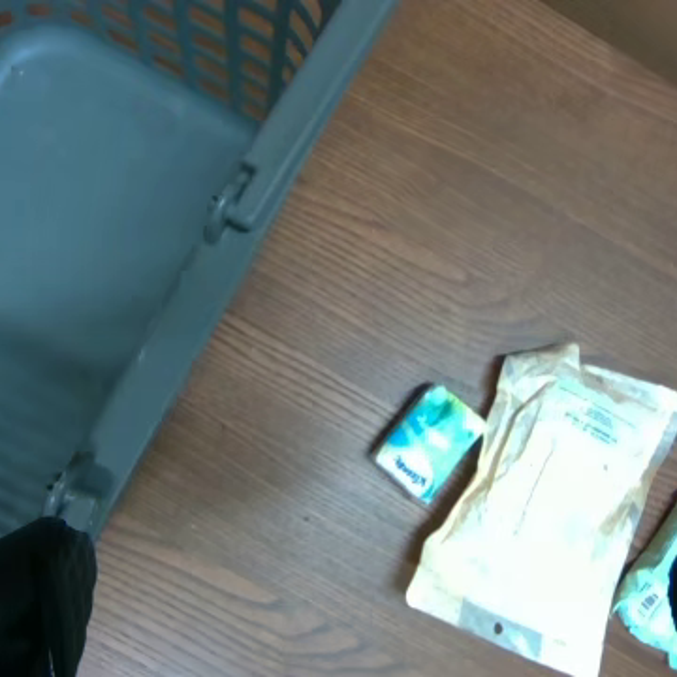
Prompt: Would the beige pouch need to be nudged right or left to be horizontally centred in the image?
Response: left

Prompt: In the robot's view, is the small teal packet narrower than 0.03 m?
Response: no

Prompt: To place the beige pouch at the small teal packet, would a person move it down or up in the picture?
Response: up

